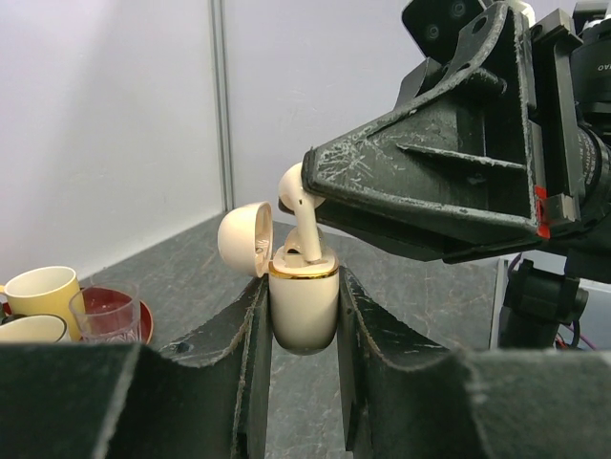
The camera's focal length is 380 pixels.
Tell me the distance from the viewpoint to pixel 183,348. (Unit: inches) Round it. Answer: 3 inches
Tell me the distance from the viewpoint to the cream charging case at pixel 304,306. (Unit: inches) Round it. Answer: 4 inches
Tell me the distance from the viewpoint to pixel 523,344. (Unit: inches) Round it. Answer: 20 inches
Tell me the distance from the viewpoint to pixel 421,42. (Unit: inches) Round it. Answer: 8 inches
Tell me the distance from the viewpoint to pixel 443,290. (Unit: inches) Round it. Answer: 27 inches
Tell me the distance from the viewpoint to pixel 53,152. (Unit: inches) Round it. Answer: 26 inches
